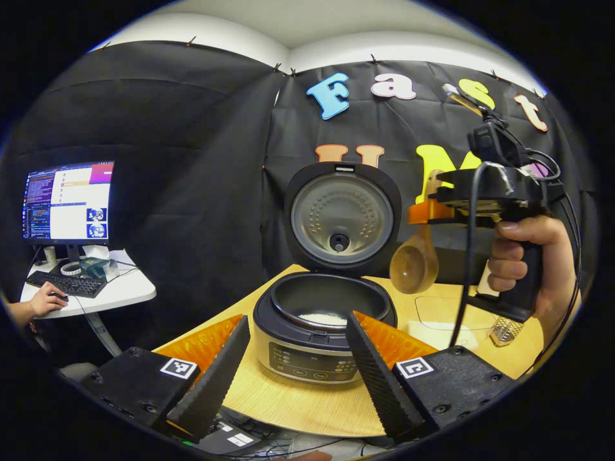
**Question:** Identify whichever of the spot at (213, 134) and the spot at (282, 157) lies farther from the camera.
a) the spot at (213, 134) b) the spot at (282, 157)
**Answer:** b)

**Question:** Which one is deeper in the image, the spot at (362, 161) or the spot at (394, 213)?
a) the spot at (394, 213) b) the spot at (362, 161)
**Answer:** b)

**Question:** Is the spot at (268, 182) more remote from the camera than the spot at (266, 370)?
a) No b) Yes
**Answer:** b)

